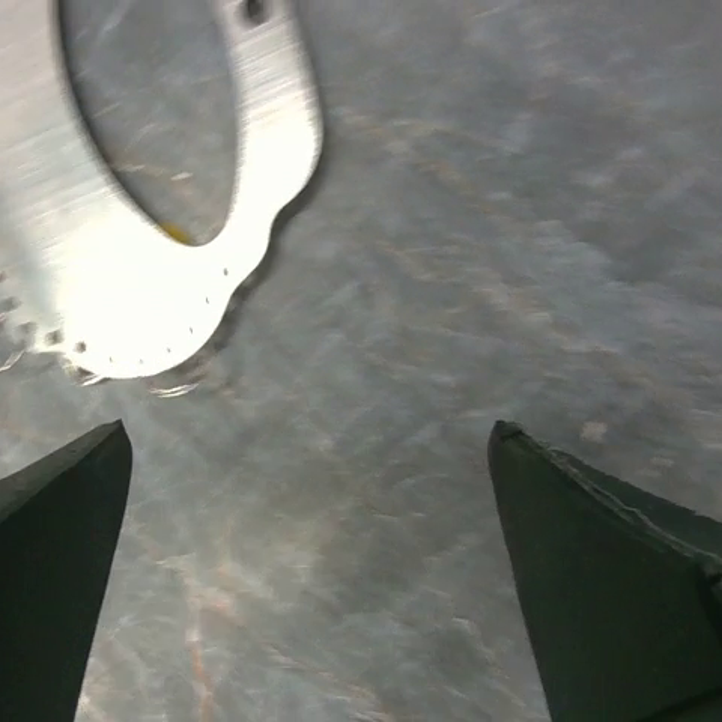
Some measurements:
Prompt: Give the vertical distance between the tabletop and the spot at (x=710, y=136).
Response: Approx. 0.0 centimeters.

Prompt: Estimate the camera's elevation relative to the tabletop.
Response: Approx. 19.1 centimeters.

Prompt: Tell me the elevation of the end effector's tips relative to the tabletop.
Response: Approx. 4.5 centimeters.

